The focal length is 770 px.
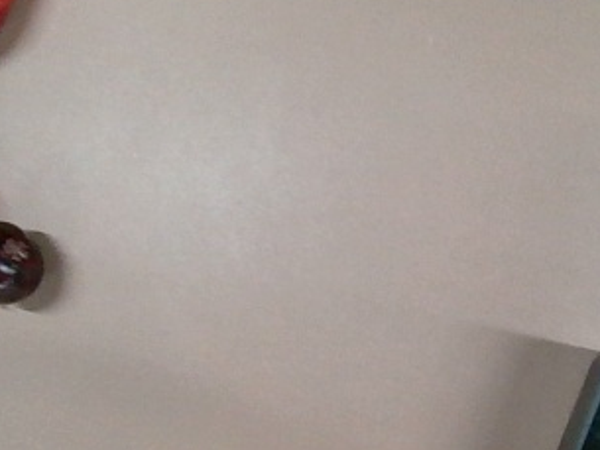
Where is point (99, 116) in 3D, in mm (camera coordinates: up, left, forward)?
(79, 149, 601)

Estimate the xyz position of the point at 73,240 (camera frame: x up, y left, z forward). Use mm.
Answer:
(-14, 171, 598)

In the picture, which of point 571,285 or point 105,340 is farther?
point 105,340

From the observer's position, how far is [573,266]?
0.512 meters

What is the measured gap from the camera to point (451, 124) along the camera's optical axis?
540 mm

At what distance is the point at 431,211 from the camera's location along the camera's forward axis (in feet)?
1.764

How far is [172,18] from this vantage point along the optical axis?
0.593 m

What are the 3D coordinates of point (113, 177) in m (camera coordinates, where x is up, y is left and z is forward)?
(0.034, 0.139, 0.594)

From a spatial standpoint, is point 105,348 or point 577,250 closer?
point 577,250

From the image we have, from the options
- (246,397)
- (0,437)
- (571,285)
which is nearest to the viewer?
(571,285)

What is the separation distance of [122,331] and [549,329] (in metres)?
0.315

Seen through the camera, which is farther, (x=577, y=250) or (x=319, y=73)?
(x=319, y=73)

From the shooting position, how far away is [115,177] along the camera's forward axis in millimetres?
594

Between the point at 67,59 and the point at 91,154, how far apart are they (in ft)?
0.242

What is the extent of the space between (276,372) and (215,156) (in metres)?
0.165

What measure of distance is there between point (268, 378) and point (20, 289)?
0.624 feet

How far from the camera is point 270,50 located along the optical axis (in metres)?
0.574

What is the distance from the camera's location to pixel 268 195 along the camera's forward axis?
565mm

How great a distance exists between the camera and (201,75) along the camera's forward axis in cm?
58.5

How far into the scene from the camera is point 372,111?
55.3cm

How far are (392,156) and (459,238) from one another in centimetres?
7.5

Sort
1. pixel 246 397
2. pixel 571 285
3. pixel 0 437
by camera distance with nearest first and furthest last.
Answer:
pixel 571 285 < pixel 246 397 < pixel 0 437

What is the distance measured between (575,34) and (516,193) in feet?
0.376
